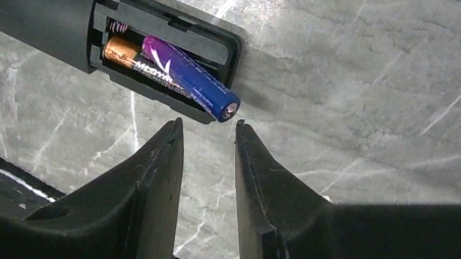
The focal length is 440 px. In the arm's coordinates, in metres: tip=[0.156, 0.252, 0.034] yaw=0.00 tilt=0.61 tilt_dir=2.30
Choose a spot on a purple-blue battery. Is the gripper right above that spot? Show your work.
Purple-blue battery: pixel (212, 96)
Where the gripper would land: (236, 99)
Gap right in the picture ≈ -0.001 m
Gap up in the picture ≈ 0.009 m
Picture right, in the arm's axes = (cos(yaw), sin(yaw)) = (cos(0.00), sin(0.00)) = (1.000, 0.000)
Picture up, in the arm's axes = (-sin(yaw), cos(yaw)) = (0.000, 1.000)
Move = gap right × picture right + gap up × picture up = -0.001 × (1.000, 0.000) + 0.009 × (0.000, 1.000) = (-0.001, 0.009) m
New position = tip + move = (0.156, 0.252) + (-0.001, 0.009) = (0.155, 0.261) m
Distance to move = √((-0.001)² + 0.009²) = 0.009 m
Lined up (within 0.02 m)? 0.009 < 0.02, so yes
